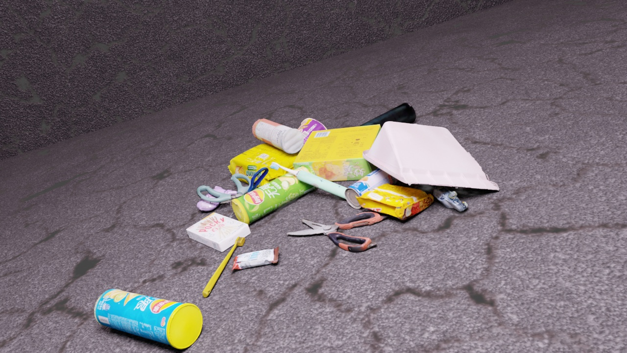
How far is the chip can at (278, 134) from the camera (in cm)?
132.6
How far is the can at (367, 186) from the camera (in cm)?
102.3
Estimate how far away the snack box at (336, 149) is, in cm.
119.6
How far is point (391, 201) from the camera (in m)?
0.913
